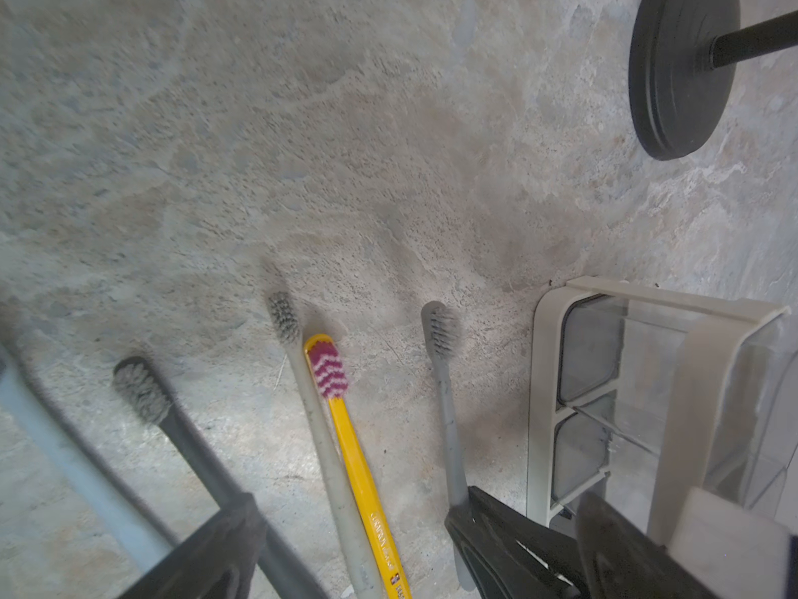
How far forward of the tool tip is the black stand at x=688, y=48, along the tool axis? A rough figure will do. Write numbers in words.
one hundred ninety-three millimetres

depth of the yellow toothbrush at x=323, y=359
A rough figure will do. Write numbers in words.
one hundred thirty-two millimetres

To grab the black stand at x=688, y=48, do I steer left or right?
right

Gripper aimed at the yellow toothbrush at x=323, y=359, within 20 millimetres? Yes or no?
no

